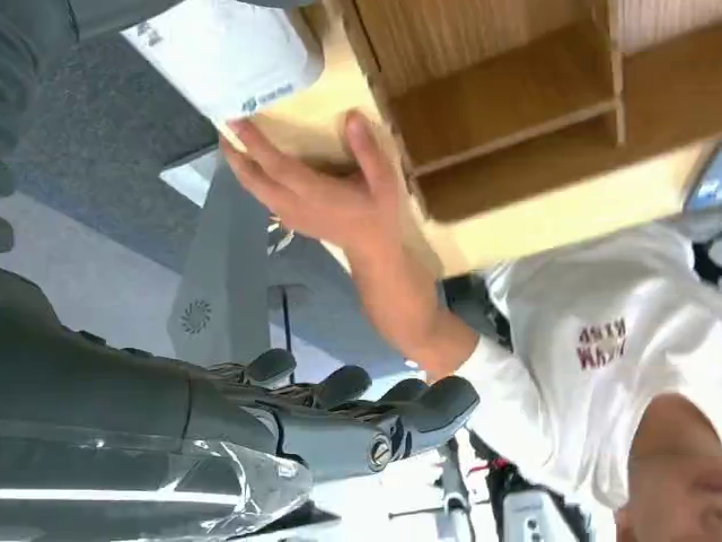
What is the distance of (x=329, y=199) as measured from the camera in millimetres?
392

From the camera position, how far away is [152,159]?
4.852 feet

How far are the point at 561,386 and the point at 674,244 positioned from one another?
13.74 inches

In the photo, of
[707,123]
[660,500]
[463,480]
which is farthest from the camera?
[463,480]

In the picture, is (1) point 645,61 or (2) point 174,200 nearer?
(1) point 645,61

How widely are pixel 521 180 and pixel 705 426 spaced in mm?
631

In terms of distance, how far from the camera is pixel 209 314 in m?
1.246

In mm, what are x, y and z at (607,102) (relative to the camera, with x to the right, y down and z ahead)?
(110, -76, 223)

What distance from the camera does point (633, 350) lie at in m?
0.735

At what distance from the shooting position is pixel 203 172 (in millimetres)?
1494

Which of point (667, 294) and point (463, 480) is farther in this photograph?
point (463, 480)

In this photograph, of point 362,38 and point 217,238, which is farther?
point 217,238

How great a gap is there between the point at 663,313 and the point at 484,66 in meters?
0.651

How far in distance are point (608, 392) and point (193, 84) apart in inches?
27.42

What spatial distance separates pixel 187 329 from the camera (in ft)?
4.123

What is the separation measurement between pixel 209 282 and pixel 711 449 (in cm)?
108.7

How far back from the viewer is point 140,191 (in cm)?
159.3

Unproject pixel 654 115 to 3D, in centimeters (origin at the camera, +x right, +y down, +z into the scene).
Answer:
(14.1, -7.5, 24.1)

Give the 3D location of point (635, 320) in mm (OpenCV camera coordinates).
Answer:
(413, 74, 751)

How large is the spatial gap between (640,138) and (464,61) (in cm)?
9.4

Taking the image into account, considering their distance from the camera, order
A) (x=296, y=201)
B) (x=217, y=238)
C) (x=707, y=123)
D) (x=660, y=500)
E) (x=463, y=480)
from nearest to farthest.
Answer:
(x=707, y=123)
(x=296, y=201)
(x=660, y=500)
(x=217, y=238)
(x=463, y=480)

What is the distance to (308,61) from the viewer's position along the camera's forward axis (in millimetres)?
291

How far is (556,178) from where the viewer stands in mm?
246
